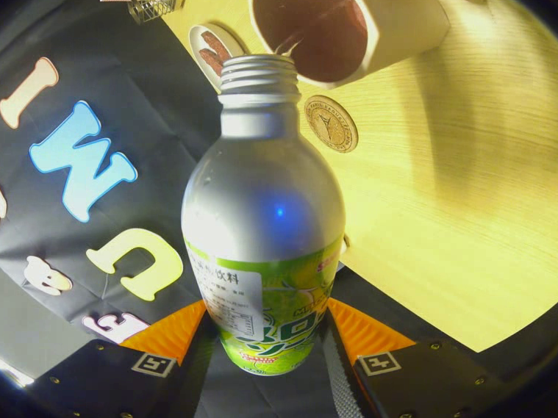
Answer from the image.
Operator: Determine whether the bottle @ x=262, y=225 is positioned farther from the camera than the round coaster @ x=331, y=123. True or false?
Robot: false
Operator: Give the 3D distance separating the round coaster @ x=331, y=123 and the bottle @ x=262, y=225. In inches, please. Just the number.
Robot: 11.5
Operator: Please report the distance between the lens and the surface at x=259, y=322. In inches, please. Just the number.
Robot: 3.6
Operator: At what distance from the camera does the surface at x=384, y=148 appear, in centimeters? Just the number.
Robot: 27.3
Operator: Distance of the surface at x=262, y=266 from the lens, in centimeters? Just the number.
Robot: 7.6
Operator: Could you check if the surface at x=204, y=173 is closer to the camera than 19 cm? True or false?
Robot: true
